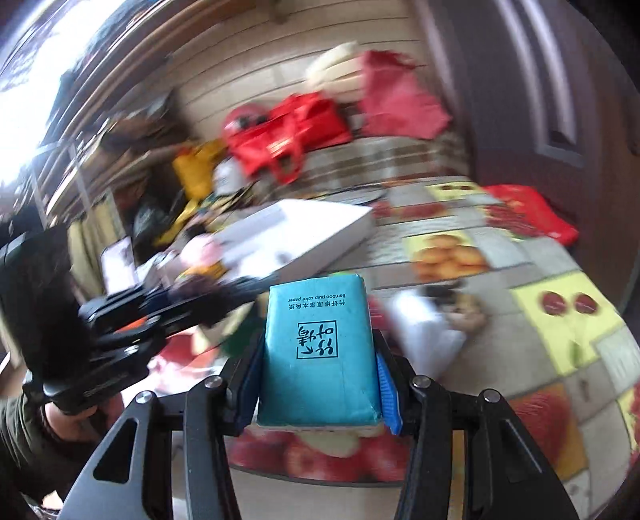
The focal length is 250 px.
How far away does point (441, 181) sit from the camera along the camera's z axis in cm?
54.6

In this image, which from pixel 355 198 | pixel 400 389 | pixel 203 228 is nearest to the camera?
pixel 400 389

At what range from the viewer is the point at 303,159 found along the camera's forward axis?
2.354 feet

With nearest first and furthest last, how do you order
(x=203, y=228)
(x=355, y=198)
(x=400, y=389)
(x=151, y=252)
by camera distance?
(x=400, y=389)
(x=355, y=198)
(x=203, y=228)
(x=151, y=252)

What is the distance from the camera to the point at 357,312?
0.346 ft

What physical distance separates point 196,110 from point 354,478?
1472mm

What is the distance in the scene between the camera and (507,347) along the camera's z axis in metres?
0.15

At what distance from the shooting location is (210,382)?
74mm

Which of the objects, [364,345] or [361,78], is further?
[361,78]

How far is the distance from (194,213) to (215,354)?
36.77 inches

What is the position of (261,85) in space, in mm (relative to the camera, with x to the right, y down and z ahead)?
(-263, -871, 904)

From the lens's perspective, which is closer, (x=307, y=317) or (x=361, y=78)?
(x=307, y=317)

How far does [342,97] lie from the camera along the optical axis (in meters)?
0.73

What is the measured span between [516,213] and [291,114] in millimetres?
701

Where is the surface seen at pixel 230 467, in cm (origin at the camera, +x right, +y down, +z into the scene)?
(-6.4, 14.5, 12.9)

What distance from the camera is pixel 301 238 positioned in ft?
1.43

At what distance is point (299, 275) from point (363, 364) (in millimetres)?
222

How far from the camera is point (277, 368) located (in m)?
0.10

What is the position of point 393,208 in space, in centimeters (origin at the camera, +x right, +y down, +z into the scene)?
(15.2, -12.4, 47.0)

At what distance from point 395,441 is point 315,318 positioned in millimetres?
108

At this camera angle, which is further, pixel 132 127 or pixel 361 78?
pixel 132 127

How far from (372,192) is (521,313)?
48.7 centimetres

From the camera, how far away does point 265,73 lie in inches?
34.15
